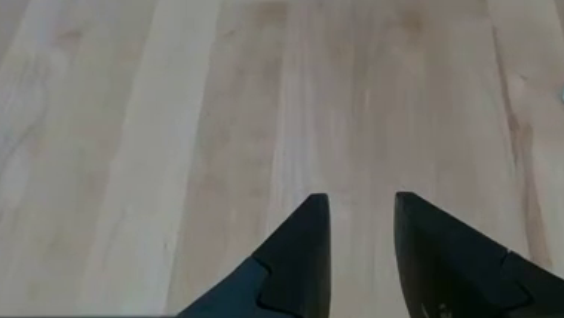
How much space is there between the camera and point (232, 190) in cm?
27.5

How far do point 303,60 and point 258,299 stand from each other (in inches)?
10.28

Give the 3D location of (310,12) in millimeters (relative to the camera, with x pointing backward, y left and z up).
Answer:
(-327, -20, 102)

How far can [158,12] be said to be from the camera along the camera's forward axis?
33.8 cm

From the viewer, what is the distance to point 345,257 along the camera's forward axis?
0.252 metres

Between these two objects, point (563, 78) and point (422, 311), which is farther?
point (563, 78)

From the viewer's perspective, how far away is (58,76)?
320 mm

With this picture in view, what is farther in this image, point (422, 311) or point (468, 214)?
point (468, 214)

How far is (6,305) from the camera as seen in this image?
0.846 ft

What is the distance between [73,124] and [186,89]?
0.071m

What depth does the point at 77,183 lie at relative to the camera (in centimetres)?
28.5

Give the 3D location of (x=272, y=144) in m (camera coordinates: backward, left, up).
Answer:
(-0.285, 0.005, 0.009)

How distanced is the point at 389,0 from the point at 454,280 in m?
0.290

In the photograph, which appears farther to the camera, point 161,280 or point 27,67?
point 27,67

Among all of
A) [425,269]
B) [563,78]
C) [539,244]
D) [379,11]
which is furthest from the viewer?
[379,11]

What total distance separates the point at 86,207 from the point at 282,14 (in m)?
0.175

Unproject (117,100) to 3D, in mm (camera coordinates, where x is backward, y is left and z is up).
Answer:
(-308, 103, 37)

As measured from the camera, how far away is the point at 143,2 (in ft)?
1.127

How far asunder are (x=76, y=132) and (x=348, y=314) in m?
0.192

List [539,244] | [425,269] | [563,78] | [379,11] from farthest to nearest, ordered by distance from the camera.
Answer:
[379,11], [563,78], [539,244], [425,269]

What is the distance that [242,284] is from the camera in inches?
2.67

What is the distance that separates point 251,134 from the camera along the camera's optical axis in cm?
29.0
